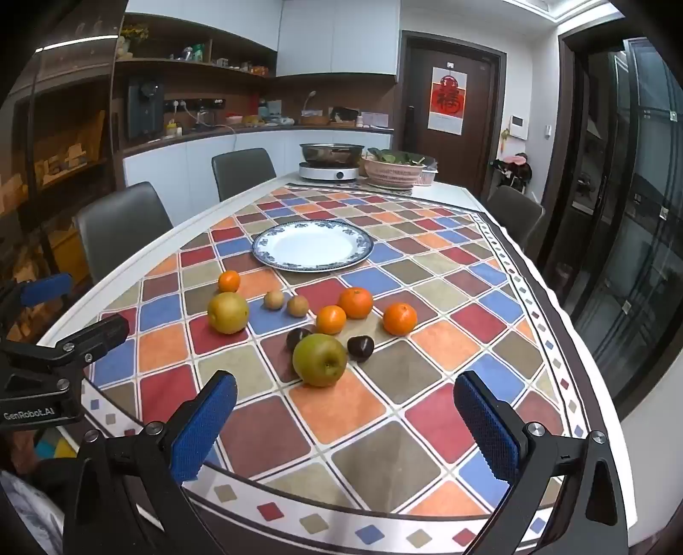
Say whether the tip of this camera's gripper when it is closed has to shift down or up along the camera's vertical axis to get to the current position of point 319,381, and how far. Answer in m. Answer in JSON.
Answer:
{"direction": "down", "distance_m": 0.041}

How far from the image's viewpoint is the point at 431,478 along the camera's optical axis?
0.166 m

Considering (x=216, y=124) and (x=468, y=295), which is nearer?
(x=468, y=295)

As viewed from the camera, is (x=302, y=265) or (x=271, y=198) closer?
(x=302, y=265)

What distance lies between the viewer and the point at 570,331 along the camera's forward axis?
31.9 centimetres

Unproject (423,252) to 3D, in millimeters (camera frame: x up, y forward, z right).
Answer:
(80, 494, 153)

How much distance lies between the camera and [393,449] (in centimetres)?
19.0

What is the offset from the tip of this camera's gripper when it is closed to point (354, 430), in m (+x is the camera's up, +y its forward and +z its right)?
(-0.080, 0.075, 0.007)

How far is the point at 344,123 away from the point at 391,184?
58.13 inches

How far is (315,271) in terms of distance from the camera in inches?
15.08

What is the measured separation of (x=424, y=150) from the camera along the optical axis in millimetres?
2178

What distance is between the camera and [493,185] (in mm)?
2004

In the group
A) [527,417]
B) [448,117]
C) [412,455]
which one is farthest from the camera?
[448,117]

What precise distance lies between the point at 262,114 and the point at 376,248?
7.855ft

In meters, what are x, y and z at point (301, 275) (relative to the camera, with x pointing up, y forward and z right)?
(0.029, 0.401, -0.068)

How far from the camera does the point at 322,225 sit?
54.7cm

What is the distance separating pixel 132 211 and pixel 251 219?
57.0cm

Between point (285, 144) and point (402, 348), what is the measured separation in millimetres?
2214

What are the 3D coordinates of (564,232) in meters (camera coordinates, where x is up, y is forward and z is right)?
(0.466, 1.439, 1.653)

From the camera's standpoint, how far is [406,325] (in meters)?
0.287

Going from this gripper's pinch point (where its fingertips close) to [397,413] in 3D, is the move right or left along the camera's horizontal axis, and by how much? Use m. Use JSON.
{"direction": "right", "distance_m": 0.046}

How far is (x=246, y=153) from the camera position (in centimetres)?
102.5

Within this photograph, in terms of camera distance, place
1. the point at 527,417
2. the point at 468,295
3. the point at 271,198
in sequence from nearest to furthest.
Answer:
the point at 527,417, the point at 468,295, the point at 271,198

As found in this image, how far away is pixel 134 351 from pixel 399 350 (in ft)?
1.061

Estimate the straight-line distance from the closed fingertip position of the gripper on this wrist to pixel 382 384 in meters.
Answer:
0.134

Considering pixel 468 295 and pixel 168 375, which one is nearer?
pixel 168 375

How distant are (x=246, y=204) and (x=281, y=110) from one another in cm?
203.2
